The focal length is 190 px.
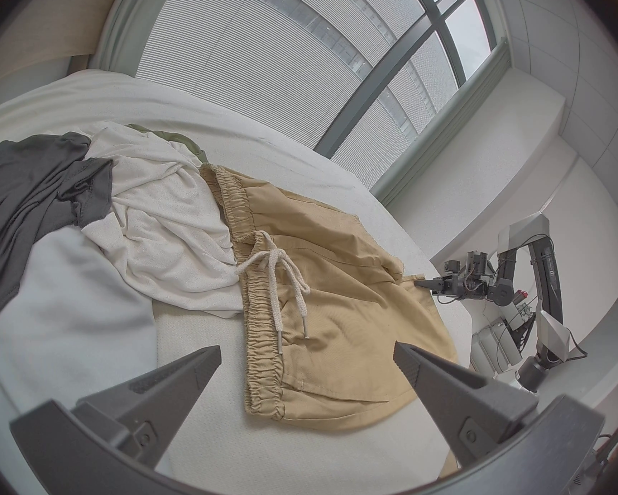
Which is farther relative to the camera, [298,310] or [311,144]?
[311,144]

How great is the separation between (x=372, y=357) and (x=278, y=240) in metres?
0.198

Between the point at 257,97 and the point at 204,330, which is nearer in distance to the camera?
the point at 204,330

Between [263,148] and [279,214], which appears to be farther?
[263,148]

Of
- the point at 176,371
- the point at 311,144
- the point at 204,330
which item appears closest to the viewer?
the point at 176,371

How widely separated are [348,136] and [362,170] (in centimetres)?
40.1

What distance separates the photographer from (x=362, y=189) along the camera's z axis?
1188 millimetres

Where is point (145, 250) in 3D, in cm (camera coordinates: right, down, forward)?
(-12.5, 0.1, 11.3)

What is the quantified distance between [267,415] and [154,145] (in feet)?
0.954

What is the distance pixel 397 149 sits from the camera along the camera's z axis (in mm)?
1564

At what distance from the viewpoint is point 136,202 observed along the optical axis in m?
0.121

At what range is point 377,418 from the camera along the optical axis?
0.492 feet

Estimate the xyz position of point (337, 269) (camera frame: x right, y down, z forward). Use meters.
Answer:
(0.042, 0.031, 0.268)

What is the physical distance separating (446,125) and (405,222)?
112.0 centimetres

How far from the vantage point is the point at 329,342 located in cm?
20.1

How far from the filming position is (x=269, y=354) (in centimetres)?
13.7

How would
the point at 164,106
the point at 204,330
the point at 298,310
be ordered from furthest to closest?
the point at 164,106
the point at 298,310
the point at 204,330

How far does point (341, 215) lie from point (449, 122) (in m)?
1.924

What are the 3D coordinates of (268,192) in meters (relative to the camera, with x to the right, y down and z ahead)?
(-0.050, -0.070, 0.226)

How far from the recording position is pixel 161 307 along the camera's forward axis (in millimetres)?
121

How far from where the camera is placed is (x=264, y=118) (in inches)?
41.03

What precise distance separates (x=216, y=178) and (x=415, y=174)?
2.119 meters

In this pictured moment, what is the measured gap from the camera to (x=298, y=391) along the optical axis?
0.131 metres
